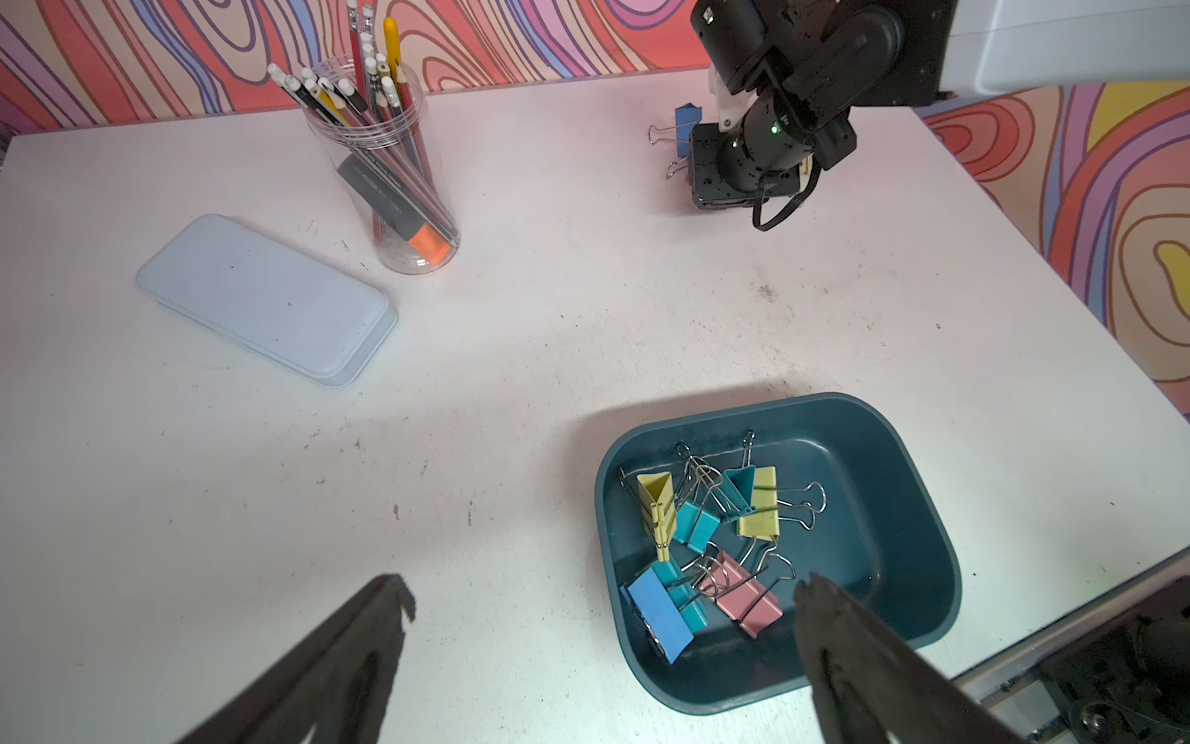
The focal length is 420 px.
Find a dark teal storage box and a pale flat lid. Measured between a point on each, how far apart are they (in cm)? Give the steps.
Dark teal storage box: at (928, 514), depth ≈ 30.3 cm
Pale flat lid: at (264, 300), depth ≈ 35.4 cm
Gap across the image ≈ 54.7 cm
Depth gap = 35.4 − 30.3 = 5.1 cm
Straight-line distance = √(gap across the image² + depth gap²) = √(54.7² + 5.1²) = 54.9 cm
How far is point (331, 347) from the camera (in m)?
0.343
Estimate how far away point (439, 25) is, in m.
0.504
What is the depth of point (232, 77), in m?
0.481
